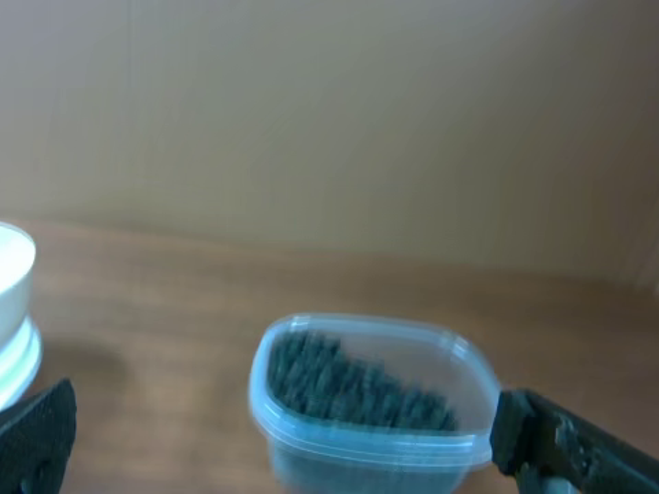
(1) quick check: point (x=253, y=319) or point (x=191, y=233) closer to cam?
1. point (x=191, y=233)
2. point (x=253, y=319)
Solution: 2
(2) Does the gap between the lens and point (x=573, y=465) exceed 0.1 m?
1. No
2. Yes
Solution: 1
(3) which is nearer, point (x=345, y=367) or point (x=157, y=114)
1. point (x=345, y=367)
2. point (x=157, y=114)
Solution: 1
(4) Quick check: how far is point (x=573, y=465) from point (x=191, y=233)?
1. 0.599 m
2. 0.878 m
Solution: 1
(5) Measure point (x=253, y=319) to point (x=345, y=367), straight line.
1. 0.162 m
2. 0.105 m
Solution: 1
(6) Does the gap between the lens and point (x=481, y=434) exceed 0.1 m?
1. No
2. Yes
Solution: 2
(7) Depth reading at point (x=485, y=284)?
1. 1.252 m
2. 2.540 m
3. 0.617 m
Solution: 3
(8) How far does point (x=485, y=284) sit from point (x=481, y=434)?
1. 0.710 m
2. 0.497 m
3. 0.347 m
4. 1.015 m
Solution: 3
